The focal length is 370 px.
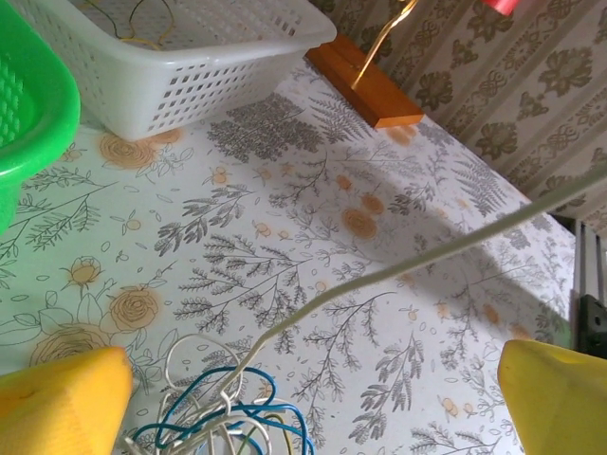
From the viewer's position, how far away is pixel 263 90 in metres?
0.396

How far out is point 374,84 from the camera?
1.848 feet

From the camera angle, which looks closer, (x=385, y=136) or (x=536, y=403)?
(x=536, y=403)

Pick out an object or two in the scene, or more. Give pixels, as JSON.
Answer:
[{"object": "cables", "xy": [223, 422]}, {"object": "white cable", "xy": [427, 254]}]

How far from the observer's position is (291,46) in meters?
0.308

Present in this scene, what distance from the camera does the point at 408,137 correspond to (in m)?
0.538

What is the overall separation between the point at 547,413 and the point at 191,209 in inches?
10.38

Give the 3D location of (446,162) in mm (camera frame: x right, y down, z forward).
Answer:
(206, -97, 543)

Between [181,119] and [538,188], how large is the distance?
1.964 feet

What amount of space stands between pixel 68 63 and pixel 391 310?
0.313m

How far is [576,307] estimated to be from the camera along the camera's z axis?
450mm

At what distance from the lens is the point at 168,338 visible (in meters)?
0.224

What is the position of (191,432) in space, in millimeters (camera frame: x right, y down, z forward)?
(-61, 107, 192)

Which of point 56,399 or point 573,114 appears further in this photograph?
point 573,114

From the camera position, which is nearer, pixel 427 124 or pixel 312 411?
pixel 312 411

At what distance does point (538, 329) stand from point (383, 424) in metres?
0.240

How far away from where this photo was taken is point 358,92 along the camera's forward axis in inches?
20.61

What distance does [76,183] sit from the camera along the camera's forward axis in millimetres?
262
